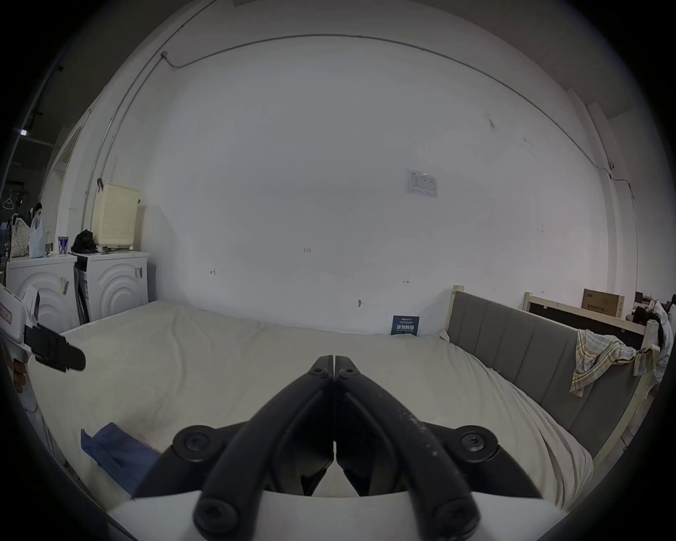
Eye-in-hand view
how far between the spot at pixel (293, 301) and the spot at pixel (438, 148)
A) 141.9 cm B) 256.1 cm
A
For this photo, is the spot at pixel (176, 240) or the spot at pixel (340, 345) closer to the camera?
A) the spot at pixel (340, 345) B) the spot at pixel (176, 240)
A
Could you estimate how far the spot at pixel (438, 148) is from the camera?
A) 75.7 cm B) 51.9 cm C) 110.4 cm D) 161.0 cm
C
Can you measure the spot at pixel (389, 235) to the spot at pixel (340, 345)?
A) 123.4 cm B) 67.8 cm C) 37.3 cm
B
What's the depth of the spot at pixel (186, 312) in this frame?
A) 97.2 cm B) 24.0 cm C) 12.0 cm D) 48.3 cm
A
